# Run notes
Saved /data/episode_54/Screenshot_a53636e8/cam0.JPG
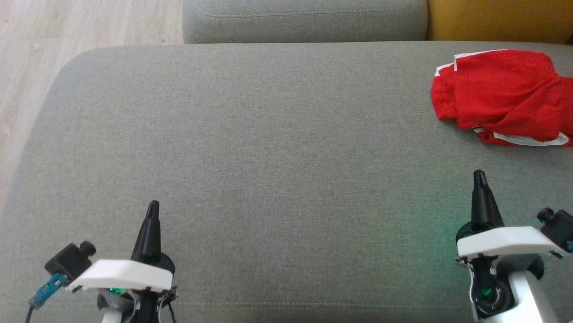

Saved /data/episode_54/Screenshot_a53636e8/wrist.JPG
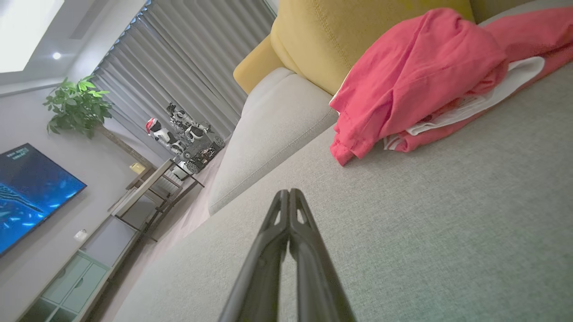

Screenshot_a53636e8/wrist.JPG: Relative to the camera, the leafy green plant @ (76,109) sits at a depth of 8.7 feet.
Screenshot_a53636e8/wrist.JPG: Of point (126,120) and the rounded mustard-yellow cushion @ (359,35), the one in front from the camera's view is the rounded mustard-yellow cushion @ (359,35).
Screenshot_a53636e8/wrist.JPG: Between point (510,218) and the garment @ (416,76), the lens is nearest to point (510,218).
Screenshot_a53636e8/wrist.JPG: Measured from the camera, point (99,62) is 10.2 feet away.
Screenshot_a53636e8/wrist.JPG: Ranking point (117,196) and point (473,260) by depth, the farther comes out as point (117,196).
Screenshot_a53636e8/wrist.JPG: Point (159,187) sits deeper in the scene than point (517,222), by 9.6 feet.
